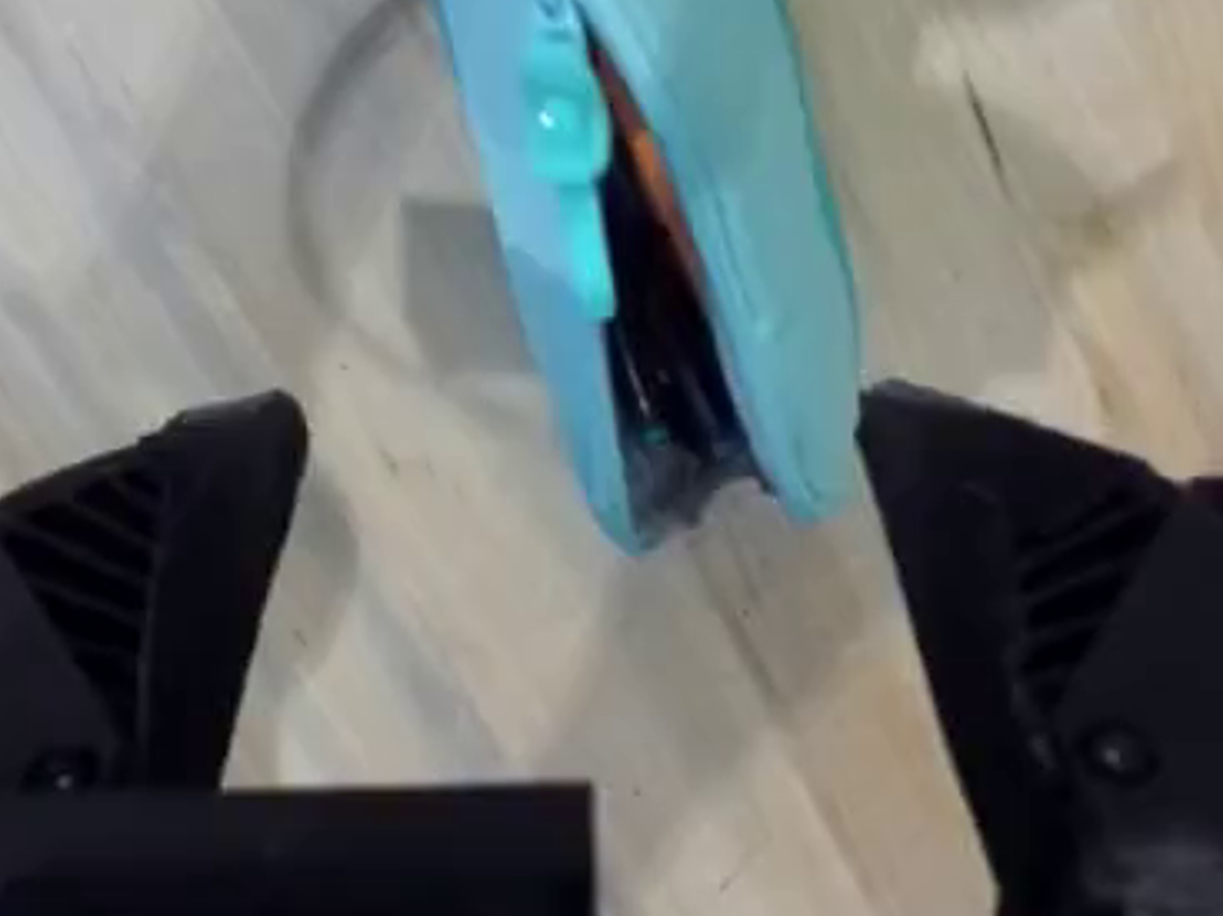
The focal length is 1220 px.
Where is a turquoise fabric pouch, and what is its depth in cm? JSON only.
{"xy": [631, 78], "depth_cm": 25.1}
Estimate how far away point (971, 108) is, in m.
0.346
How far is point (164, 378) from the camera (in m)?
0.396
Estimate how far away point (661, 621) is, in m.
0.412
